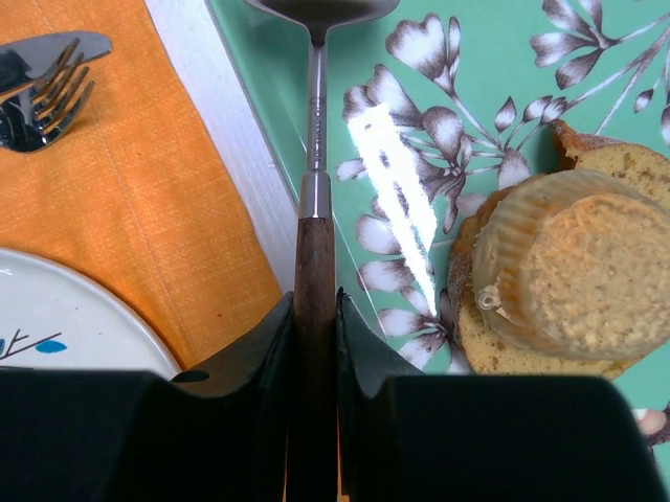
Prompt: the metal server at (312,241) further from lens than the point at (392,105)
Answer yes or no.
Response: No

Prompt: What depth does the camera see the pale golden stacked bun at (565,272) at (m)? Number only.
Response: 0.122

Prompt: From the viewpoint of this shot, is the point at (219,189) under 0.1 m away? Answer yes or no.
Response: No

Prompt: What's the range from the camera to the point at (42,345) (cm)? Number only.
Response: 18.0

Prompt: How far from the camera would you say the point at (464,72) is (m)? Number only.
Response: 0.179

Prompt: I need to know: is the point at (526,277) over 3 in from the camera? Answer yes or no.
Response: Yes

